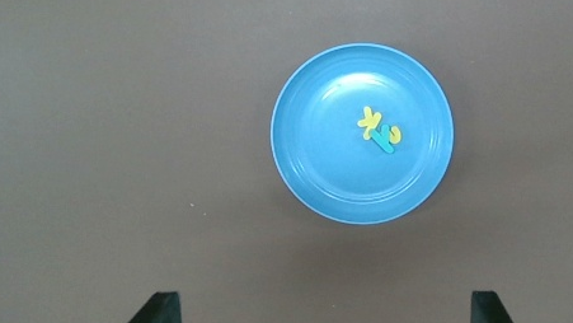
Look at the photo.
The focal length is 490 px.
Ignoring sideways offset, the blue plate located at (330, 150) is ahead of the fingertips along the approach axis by 389 mm.
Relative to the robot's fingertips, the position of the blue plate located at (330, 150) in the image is higher.
